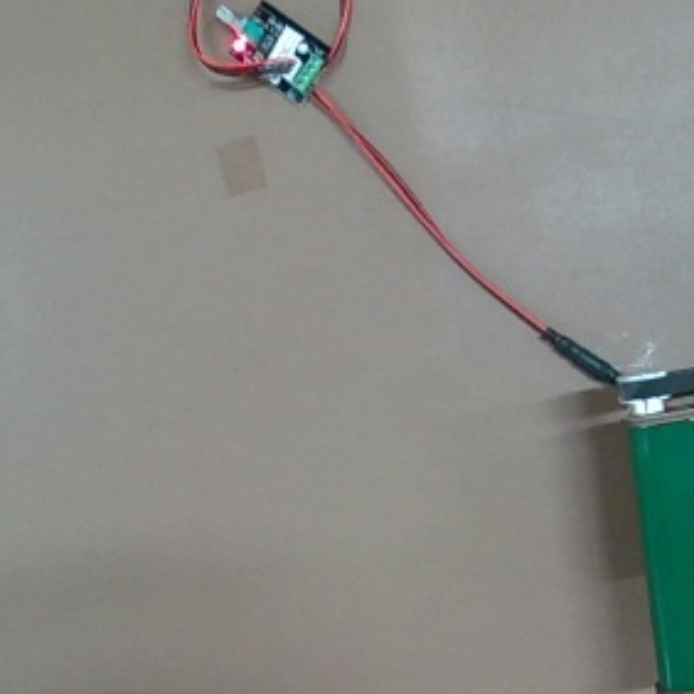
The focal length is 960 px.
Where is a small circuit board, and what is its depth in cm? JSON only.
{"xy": [267, 35], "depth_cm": 52.7}
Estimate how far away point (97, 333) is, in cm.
55.9
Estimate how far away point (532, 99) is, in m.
0.54
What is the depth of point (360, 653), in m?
0.59
